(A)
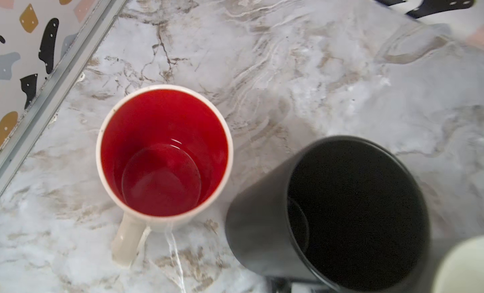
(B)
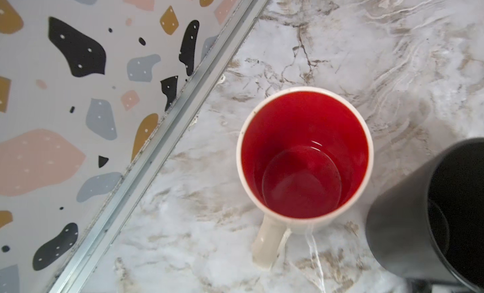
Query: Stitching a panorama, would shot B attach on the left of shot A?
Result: yes
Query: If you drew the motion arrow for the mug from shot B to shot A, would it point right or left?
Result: left
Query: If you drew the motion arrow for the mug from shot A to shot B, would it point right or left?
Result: right
